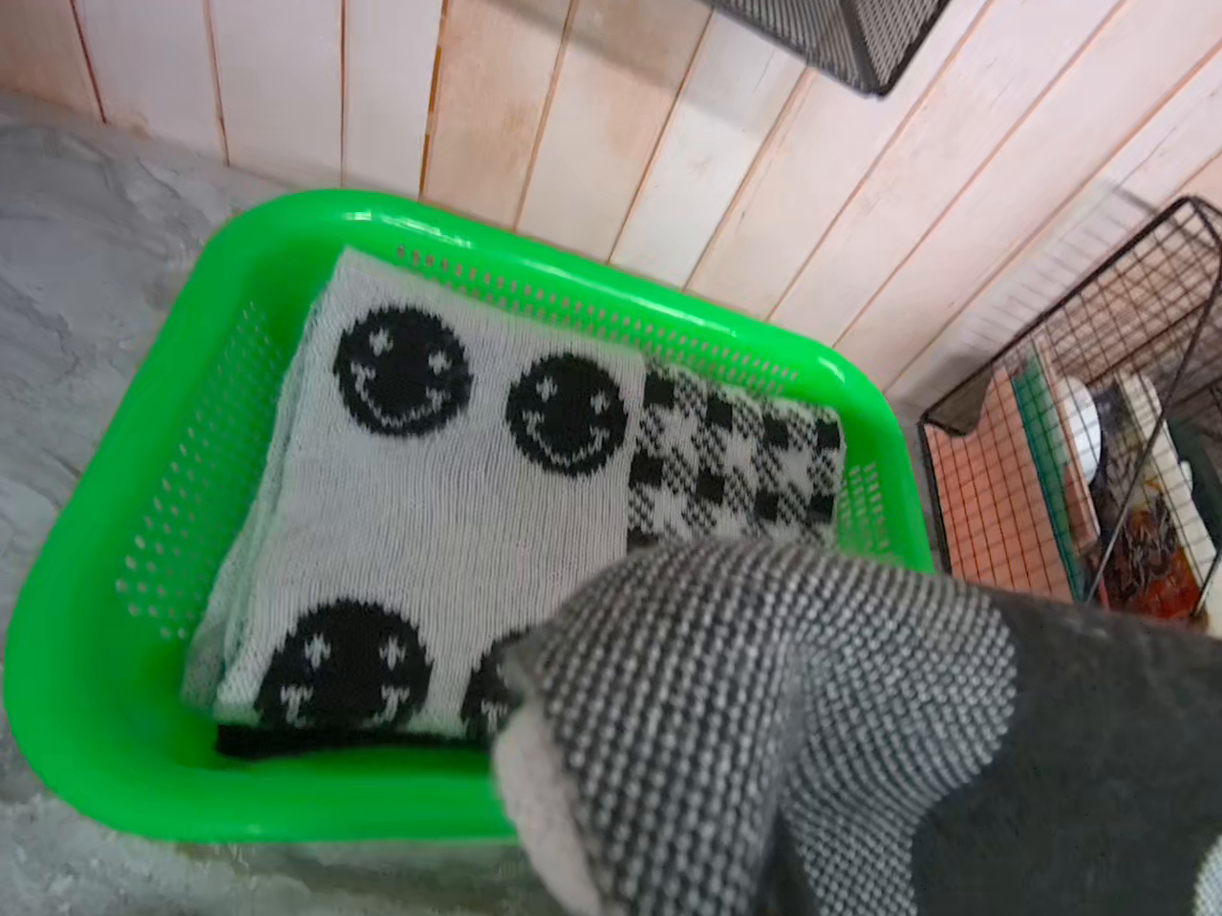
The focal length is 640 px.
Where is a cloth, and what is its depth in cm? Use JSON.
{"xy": [476, 443], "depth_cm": 32.0}
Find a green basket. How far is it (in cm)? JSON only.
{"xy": [113, 738], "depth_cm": 18.7}
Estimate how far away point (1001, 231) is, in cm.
48.0
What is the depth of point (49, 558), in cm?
19.7
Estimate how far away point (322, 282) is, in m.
0.31
